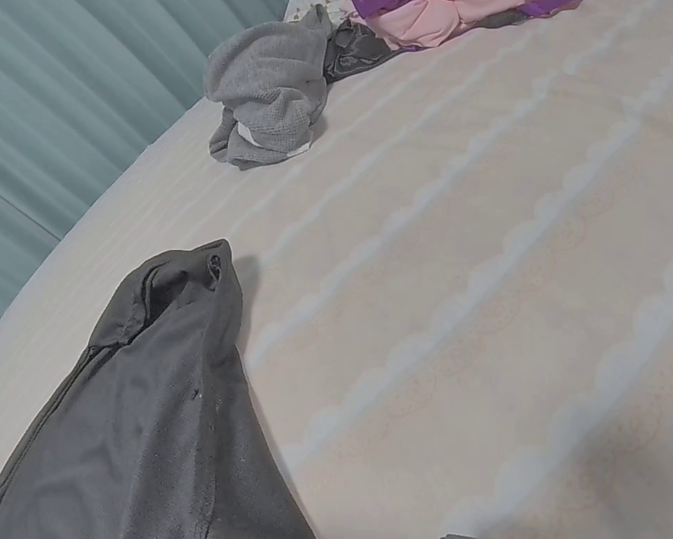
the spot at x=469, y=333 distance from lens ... 17cm
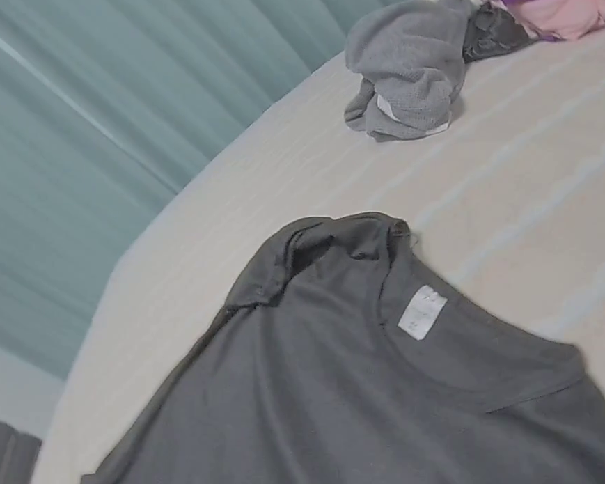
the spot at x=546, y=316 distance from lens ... 17cm
